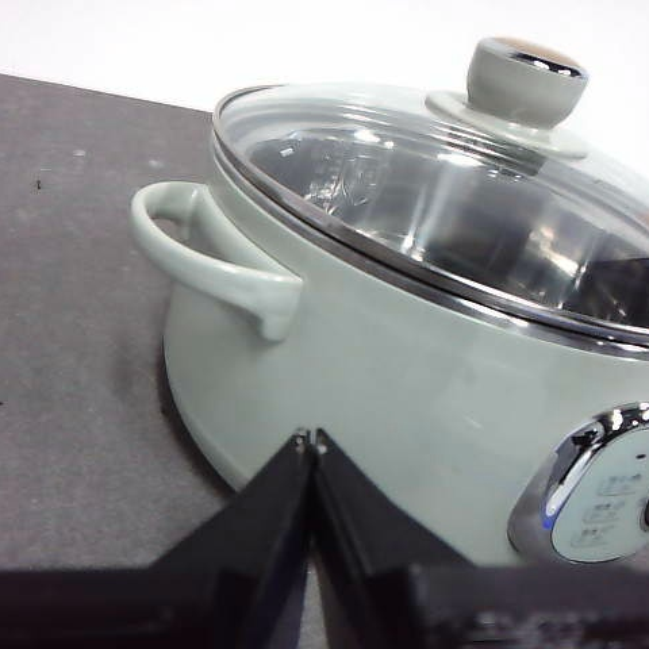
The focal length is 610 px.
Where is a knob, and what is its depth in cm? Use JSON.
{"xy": [526, 84], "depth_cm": 23.8}
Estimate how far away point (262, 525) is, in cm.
9.0
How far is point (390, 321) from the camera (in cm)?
18.6
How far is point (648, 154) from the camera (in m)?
0.932
